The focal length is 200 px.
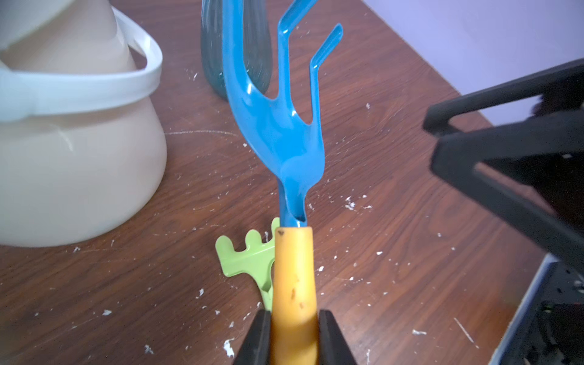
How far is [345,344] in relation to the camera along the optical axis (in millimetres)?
70

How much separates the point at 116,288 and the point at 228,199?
126mm

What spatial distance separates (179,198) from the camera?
0.23 metres

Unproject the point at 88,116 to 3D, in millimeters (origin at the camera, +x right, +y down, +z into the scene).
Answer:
(-118, -44, 119)

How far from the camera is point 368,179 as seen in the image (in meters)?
0.29

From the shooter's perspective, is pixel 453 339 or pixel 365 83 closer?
pixel 453 339

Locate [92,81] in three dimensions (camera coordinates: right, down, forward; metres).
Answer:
(-0.100, -0.054, 0.103)

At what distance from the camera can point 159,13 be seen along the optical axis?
1.087 feet

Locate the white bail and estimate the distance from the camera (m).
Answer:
(141, 79), 0.130 m

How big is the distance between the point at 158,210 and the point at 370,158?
0.927ft

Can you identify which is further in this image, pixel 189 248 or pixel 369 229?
pixel 369 229

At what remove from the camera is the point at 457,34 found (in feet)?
1.41

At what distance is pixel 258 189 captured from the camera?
0.25 m

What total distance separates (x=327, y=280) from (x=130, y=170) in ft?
0.70

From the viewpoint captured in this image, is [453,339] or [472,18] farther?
[472,18]

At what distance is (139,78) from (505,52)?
0.59m

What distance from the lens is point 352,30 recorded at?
42.3cm

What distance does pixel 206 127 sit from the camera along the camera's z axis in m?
0.27
